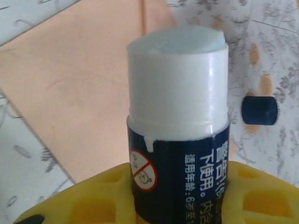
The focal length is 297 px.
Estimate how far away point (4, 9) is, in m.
0.121
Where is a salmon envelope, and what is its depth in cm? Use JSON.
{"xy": [80, 85], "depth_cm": 14.4}
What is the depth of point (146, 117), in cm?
6.3
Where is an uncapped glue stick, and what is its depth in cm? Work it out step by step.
Position in the image: (177, 101)
Opposite edges: (129, 139), (228, 139)
Apparent span = 228 - 129 = 99 px
Physical span ≈ 2.2 cm
Depth = focal length × physical span / apparent span = 297 × 2.2 / 99 = 6.6 cm
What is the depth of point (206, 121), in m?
0.062
